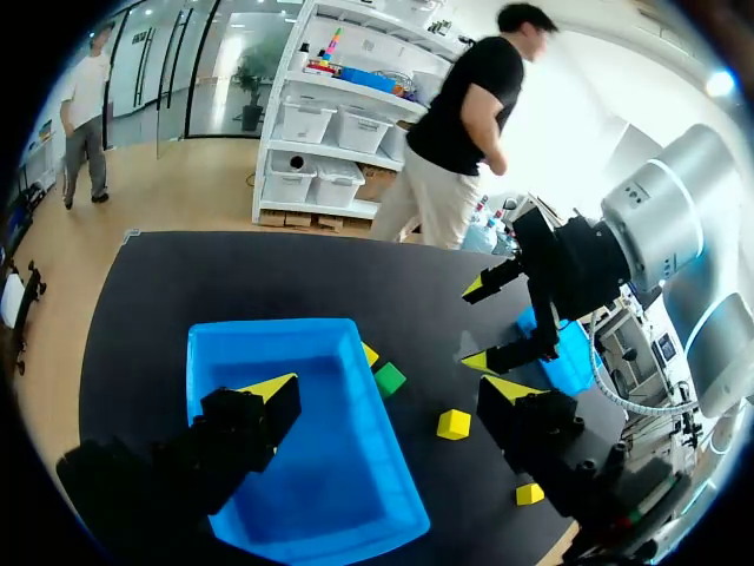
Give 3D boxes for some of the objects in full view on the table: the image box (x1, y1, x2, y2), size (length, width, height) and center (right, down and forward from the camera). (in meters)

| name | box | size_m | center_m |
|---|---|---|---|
| yellow cube | [436, 409, 471, 440] | [0.037, 0.033, 0.028] | [0.093, 0.180, 0.263] |

